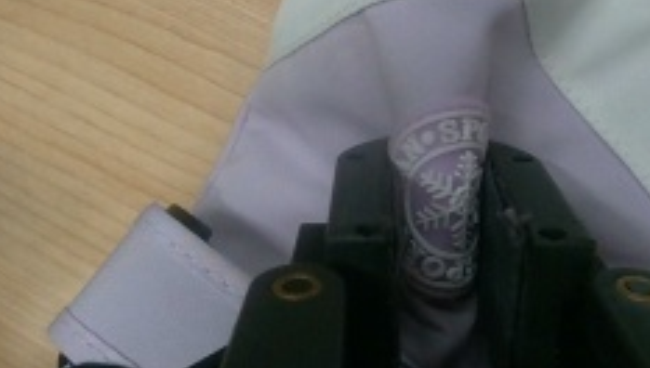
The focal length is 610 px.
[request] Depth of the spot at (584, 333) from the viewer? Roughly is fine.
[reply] 69 mm.
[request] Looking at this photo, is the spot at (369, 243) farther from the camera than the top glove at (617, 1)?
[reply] No.
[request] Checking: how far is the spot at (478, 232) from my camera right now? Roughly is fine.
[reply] 91 mm.
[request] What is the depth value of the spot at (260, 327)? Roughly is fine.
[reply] 63 mm.
